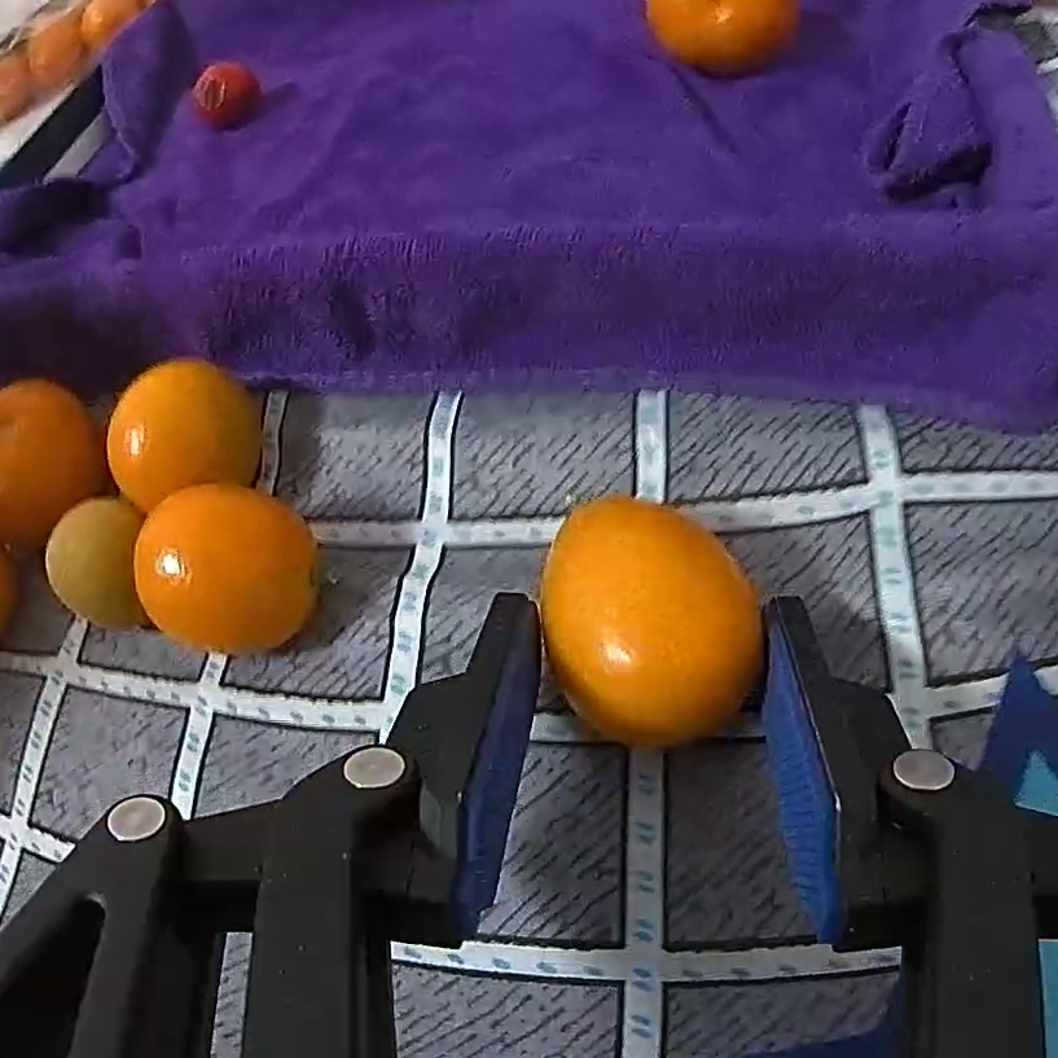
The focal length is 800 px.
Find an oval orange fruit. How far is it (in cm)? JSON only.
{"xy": [653, 624], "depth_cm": 10.1}
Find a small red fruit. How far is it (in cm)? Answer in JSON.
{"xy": [225, 96], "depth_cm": 23.5}
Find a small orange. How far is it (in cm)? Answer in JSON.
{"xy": [720, 3], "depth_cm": 19.6}
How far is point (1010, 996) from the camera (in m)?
0.04
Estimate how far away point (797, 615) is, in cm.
10.6
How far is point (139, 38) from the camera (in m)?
0.27
